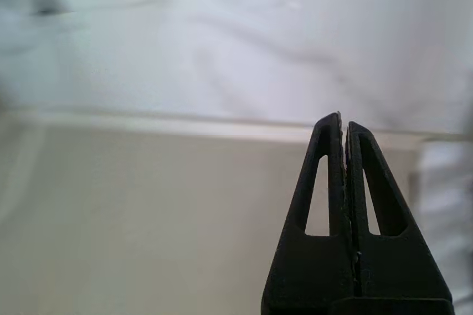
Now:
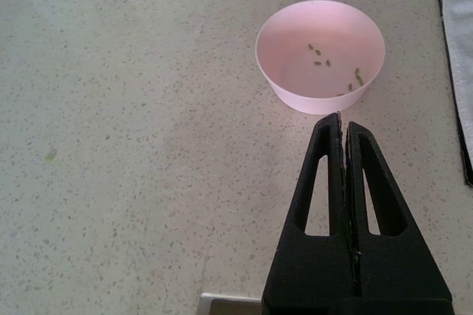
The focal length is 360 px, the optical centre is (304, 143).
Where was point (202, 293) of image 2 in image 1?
out of view
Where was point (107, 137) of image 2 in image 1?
out of view
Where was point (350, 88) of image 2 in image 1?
out of view
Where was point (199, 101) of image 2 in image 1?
out of view
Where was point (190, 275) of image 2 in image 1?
out of view
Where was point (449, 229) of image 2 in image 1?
out of view
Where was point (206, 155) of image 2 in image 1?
out of view
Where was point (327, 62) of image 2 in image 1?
out of view
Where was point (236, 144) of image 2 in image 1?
out of view
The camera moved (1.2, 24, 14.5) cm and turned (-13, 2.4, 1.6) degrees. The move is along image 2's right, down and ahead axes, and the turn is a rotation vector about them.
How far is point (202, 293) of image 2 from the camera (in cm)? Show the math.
Match in image 1: out of view, so can't triangulate
Depth by eye ≈ 26.6 cm
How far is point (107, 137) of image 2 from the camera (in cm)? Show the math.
Match in image 1: out of view, so can't triangulate
Depth by eye ≈ 32.8 cm
